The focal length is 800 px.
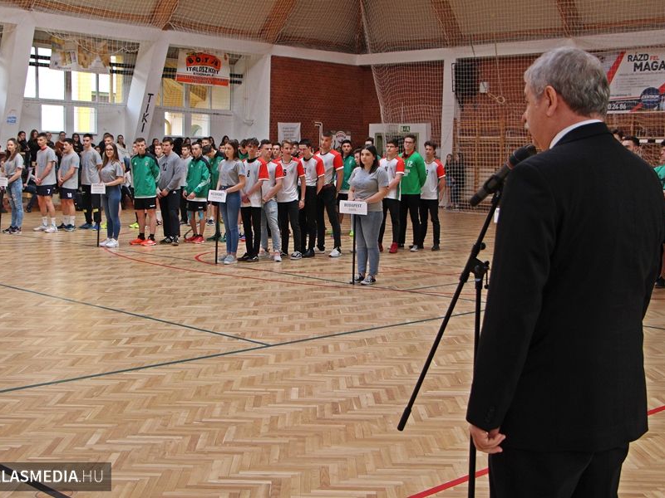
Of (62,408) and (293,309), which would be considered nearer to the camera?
(62,408)

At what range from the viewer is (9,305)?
8.07 m

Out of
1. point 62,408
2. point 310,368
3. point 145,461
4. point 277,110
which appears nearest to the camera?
point 145,461

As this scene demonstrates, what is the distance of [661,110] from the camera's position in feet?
68.4

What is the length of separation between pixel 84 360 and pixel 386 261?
713 cm

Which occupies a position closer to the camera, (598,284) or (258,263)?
(598,284)

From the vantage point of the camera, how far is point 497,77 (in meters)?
23.4

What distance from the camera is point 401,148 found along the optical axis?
23882mm

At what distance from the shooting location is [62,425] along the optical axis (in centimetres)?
449

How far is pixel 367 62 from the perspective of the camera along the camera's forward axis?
26367 mm

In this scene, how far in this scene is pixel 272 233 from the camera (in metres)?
12.0

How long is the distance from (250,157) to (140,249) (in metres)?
2.85

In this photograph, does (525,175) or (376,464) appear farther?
(376,464)

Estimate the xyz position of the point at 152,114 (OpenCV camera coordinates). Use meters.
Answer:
(-5.41, -4.06, 23.83)

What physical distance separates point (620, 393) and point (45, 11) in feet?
69.3

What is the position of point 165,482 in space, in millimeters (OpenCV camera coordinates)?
(-786, 1098, 3722)

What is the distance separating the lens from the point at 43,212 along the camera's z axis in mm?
15462

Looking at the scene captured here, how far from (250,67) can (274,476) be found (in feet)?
75.9

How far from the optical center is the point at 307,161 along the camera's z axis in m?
12.7

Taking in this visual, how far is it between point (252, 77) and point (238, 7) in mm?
2894

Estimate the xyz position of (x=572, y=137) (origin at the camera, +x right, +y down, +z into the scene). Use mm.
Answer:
(608, -284, 2030)

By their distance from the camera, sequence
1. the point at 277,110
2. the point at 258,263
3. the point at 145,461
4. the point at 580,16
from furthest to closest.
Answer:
1. the point at 277,110
2. the point at 580,16
3. the point at 258,263
4. the point at 145,461

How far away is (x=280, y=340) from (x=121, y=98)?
19.3 metres
